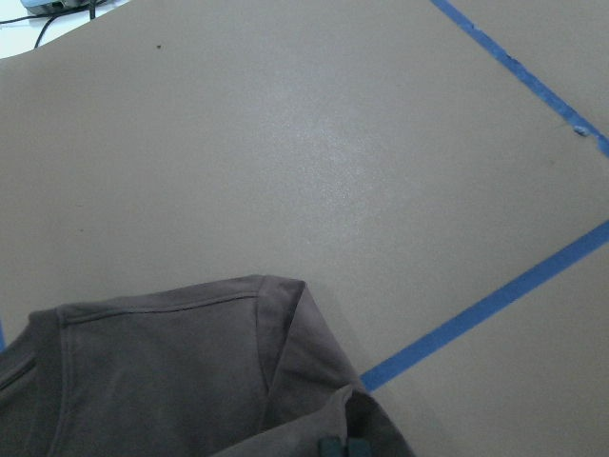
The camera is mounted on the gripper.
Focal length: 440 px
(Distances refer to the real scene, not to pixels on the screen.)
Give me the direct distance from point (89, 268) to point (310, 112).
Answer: 19.1 centimeters
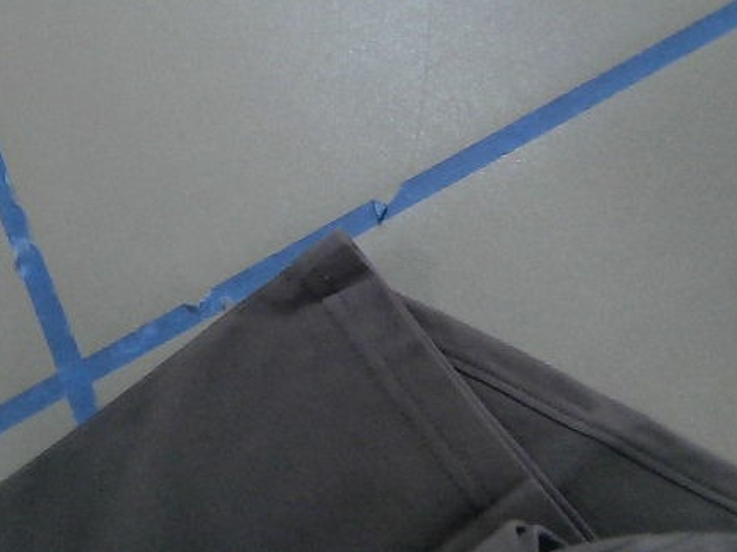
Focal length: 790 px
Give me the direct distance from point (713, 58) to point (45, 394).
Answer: 27.3 centimeters
